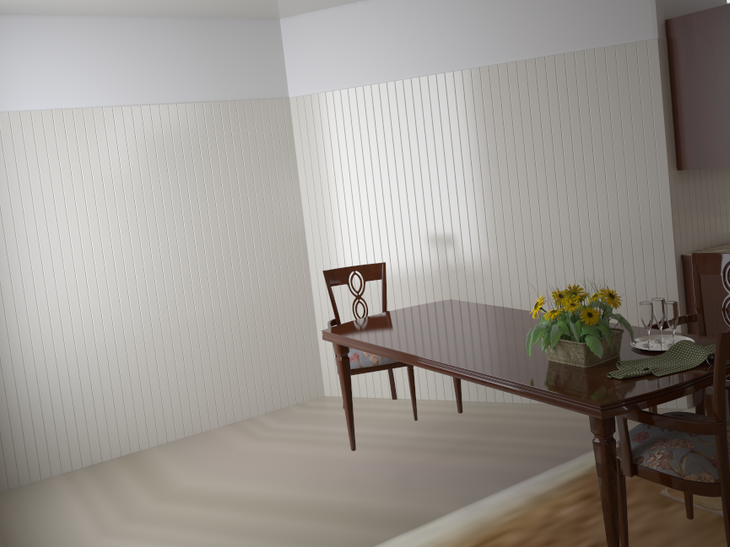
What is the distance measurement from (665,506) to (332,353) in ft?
7.80

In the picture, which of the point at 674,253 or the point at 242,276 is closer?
the point at 674,253

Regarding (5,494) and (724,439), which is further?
(5,494)

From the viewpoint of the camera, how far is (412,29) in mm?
4268

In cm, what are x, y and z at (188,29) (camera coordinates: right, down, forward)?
(-104, -144, 433)

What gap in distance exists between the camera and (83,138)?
406 centimetres

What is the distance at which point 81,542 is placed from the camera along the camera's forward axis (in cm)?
331

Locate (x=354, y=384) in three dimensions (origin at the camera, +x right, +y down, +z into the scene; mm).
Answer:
(-64, 711, 4850)

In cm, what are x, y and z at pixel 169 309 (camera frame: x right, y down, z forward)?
(-114, 21, 438)

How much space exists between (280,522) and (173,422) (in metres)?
1.41

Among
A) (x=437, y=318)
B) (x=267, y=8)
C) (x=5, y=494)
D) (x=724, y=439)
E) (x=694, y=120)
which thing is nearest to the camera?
(x=724, y=439)

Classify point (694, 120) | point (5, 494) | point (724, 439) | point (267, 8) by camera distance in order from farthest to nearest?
1. point (267, 8)
2. point (5, 494)
3. point (694, 120)
4. point (724, 439)

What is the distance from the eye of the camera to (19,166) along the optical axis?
12.8ft

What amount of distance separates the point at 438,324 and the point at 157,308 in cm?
190

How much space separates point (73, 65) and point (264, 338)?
1.94 metres

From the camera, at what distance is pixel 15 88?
387 centimetres

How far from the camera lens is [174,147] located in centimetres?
433

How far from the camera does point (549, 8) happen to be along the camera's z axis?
3915 mm

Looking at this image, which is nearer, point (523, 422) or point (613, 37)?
point (613, 37)

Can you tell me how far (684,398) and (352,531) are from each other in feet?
6.52

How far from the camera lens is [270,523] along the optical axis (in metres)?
3.26

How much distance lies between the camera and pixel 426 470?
142 inches

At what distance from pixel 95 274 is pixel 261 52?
1.67 metres
